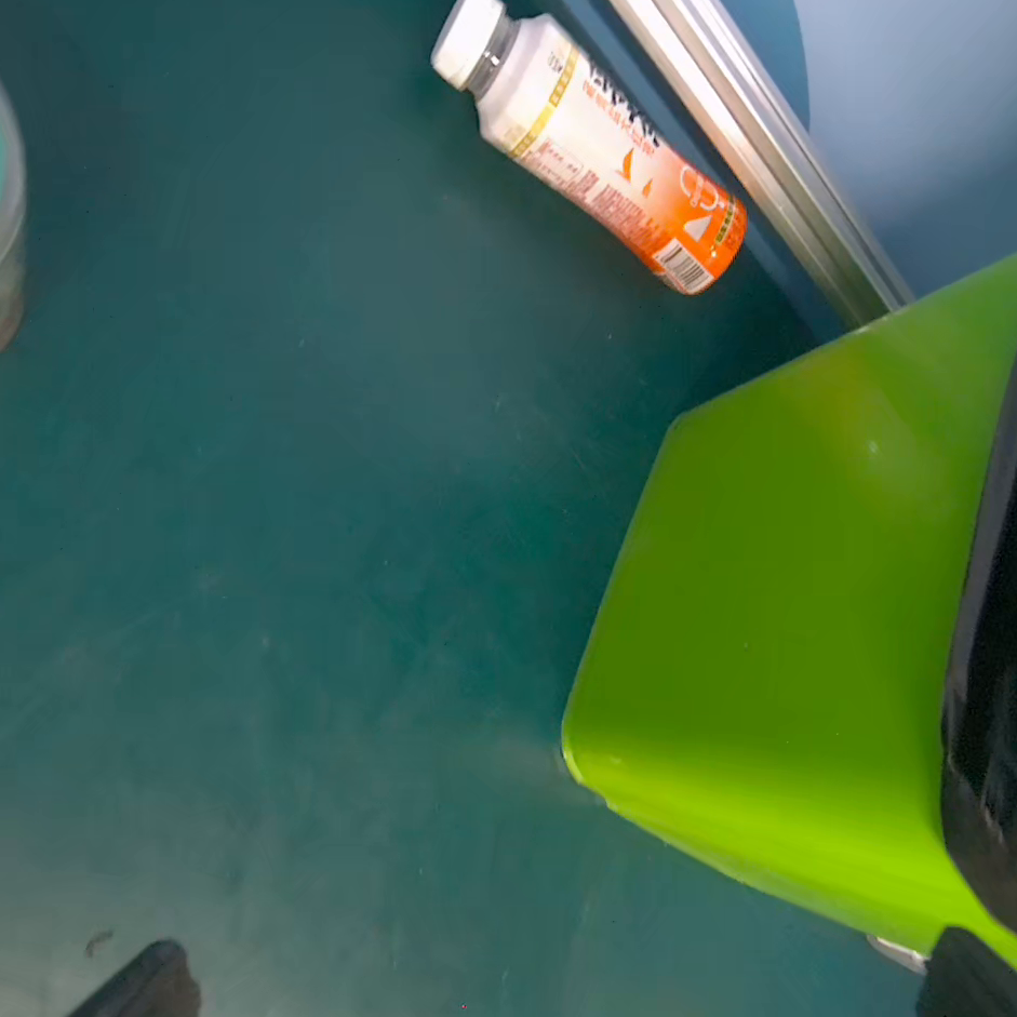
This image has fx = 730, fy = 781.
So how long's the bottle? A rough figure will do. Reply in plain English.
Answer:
Approximately 185 millimetres.
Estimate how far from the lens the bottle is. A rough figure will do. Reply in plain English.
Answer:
Looks like 358 millimetres.
